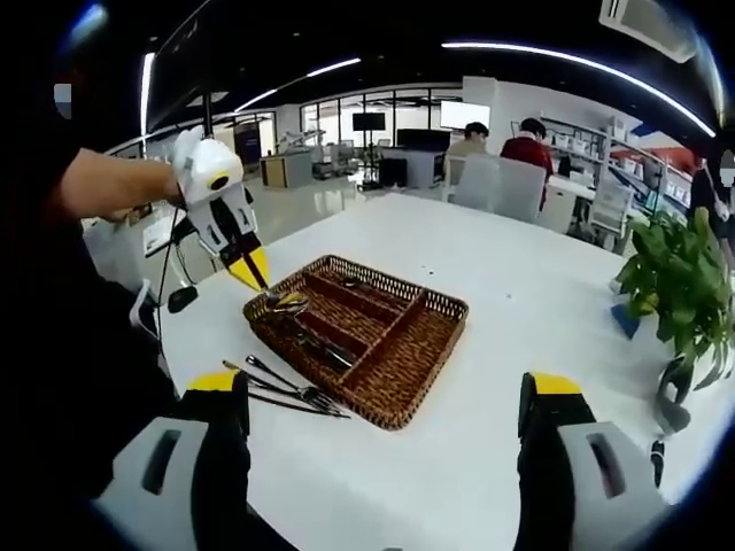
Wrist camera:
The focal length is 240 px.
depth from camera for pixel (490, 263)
From the lens, pixel (490, 263) is about 0.653 m away.
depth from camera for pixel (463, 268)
From the lens, pixel (463, 268) is about 0.630 m away.
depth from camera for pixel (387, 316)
From the lens, pixel (387, 316) is about 0.431 m away.
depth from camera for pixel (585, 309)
From the lens, pixel (585, 309) is about 0.475 m away.
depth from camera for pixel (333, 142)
From the lens, pixel (333, 142) is about 5.597 m away.
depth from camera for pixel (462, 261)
From the lens, pixel (462, 261) is about 0.656 m away.
